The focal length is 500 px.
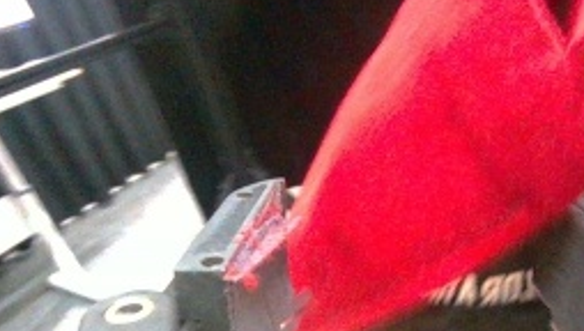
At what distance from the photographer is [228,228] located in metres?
0.09

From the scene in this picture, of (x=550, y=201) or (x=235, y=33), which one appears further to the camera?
(x=235, y=33)

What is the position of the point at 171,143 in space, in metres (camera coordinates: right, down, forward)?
(-0.355, -0.062, 1.585)

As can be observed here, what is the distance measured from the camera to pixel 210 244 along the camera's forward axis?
8.2cm

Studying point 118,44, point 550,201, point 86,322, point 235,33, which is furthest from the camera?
point 235,33

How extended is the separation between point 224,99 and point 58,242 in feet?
2.56

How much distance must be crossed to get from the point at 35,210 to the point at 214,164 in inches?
23.57

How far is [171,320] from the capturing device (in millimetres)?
68

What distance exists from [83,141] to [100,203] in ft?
0.98

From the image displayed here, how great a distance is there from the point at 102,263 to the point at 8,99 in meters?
0.95

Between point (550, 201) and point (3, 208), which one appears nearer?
point (550, 201)

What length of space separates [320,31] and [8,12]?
93.4 centimetres

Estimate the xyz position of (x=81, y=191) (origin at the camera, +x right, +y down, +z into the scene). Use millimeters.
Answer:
(-935, 126, 2415)

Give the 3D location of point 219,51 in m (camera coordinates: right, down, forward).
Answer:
(-0.210, -0.340, 1.583)

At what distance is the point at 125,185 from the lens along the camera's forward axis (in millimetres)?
2587

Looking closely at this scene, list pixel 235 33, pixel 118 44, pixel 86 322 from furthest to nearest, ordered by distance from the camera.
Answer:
pixel 235 33
pixel 118 44
pixel 86 322

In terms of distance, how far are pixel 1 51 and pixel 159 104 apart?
972 millimetres

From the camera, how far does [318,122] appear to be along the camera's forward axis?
1.58 meters

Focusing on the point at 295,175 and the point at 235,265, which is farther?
the point at 295,175

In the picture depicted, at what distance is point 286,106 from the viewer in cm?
161.0

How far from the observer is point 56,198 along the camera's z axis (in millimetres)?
2327

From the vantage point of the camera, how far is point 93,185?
2.46 meters

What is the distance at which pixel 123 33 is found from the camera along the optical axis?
1.36 m
